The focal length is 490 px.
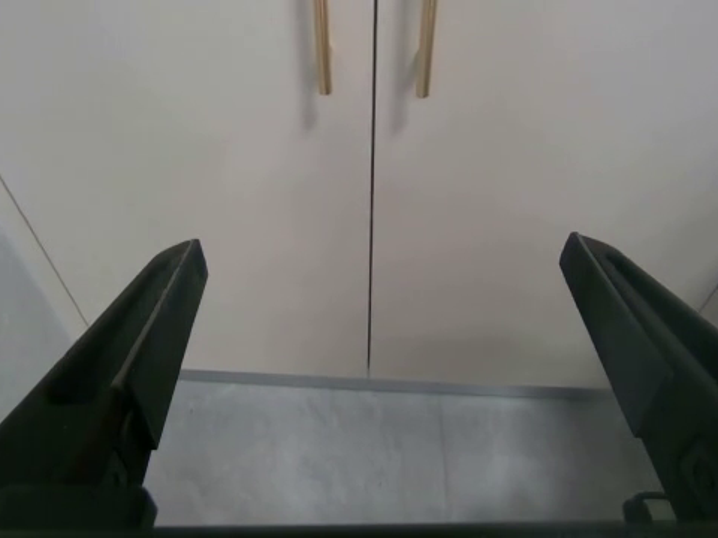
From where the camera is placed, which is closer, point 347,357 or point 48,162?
point 48,162

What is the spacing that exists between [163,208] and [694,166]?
507 mm

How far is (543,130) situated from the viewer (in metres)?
0.426

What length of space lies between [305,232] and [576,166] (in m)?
0.266

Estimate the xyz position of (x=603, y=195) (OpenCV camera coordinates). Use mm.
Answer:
(233, -71, 471)

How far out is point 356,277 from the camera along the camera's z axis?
55.0 centimetres

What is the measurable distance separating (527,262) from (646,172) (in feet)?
0.461

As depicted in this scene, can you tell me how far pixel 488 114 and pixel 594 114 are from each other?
3.52 inches

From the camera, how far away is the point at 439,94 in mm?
404

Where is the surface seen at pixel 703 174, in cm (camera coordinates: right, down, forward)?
(31.8, -8.8, 45.5)

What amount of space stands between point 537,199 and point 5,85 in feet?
1.598

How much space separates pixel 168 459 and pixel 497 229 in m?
0.578

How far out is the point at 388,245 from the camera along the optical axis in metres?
0.518

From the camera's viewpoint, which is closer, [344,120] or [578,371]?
[344,120]

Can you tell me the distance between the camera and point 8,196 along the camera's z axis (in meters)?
0.490

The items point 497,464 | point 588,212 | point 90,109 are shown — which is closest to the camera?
point 90,109

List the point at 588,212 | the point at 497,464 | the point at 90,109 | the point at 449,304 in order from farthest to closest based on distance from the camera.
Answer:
the point at 497,464 > the point at 449,304 > the point at 588,212 > the point at 90,109

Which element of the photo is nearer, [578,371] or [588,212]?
[588,212]

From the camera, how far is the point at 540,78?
15.50 inches

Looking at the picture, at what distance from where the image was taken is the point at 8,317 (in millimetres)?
541

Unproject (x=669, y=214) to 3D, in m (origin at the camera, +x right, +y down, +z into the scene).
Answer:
(0.306, -0.054, 0.486)

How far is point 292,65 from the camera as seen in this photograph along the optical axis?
39.0 centimetres

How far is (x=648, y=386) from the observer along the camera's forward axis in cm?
9.6
